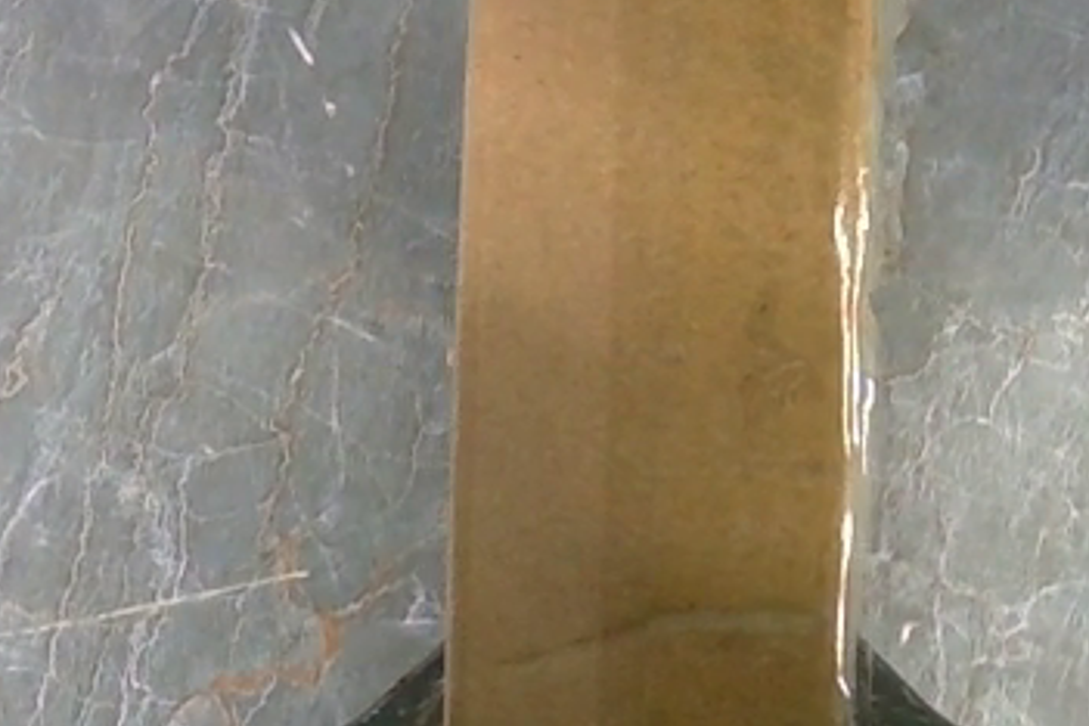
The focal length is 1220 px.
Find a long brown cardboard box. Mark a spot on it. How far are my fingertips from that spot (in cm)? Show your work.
Where the fingertips would meet: at (648, 652), depth ≈ 14.9 cm
Long brown cardboard box: at (681, 32), depth ≈ 9.5 cm
Ahead = object depth - fingertip depth = 9.5 - 14.9 = -5.4 cm
Right of the fingertips ≈ 0.3 cm
Down from the fingertips ≈ -5.6 cm
Straight-line distance = √(ahead² + right² + down²) = √((-5.4)² + 0.3² + (-5.6)²) = 7.8 cm
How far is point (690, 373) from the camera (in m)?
0.097
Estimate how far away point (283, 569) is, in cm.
24.1
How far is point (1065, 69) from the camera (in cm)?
21.8
